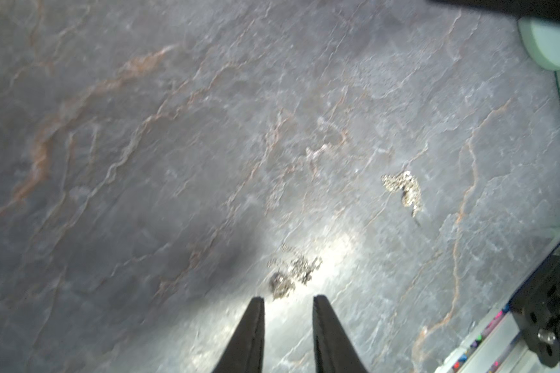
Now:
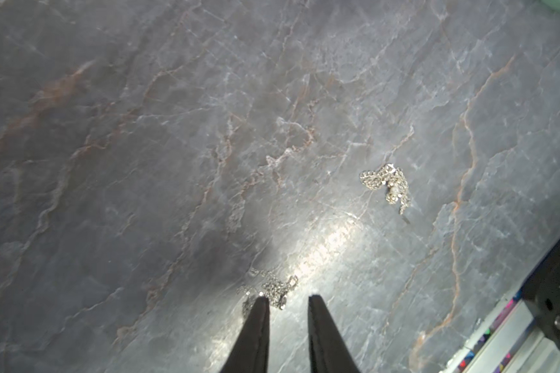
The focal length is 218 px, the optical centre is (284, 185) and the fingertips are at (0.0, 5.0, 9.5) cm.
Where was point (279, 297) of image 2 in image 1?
[305, 274]
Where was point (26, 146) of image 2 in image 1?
[108, 106]
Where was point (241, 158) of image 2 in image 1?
[286, 146]
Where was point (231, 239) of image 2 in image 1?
[269, 215]
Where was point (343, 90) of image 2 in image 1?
[373, 103]
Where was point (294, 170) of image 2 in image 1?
[328, 164]
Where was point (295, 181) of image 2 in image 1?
[328, 174]
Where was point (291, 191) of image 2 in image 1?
[324, 181]
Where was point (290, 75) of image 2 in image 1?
[332, 85]
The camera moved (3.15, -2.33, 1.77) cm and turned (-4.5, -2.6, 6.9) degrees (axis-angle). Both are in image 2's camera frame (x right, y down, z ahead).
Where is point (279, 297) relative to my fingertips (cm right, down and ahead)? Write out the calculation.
Same point in image 1: (305, 274)
Lens distortion: small
Corrected for the turn = (305, 274) rotated by (4.5, 2.6, -6.9) degrees = (324, 251)
Parallax in y = 251 - 297 = -46 px
Pixels from centre = 251 - 185 = 66 px
Depth = (focal length * move down - pixels from centre * move ahead) / parallax = (218 * (-2.33) - 66 * 1.77) / (-46) = (-507.94 - 116.82) / (-46) = -624.76 / (-46) = 13.6 cm
Right of the camera ≈ -0.3 cm
Down from the camera ≈ 6.5 cm
From the fingertips = (right, down, depth) - fingertips = (-0.3, 6.5, 13.6) - (0.0, 5.0, 9.5) = (-0.3, 1.5, 4.1) cm
Would closing now pinch that exact spot? no
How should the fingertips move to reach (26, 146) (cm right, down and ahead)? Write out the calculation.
Same point in image 1: (108, 106)
Lens distortion: small
Corrected for the turn = (108, 106) rotated by (4.5, 2.6, -6.9) degrees = (110, 111)
Parallax in x = 110 - 26 = 84 px
Pixels from centre = 110 - 284 = -174 px
Depth = (focal length * move right - pixels from centre * move ahead) / parallax = (218 * 3.15 - (-174) * 1.77) / 84 = (686.7 - (-307.98)) / 84 = 994.68 / 84 = 11.8 cm
Right of the camera = (x - centre x) * depth / focal length = (26 - 284) * 11.8 / 218 = -14.0 cm
Down from the camera = (y - centre y) * depth / focal length = (146 - 185) * 11.8 / 218 = -2.1 cm
From the fingertips = (right, down, depth) - fingertips = (-14.0, -2.1, 11.8) - (0.0, 5.0, 9.5) = (-14.0, -7.1, 2.3) cm
Would closing now pinch that exact spot? no
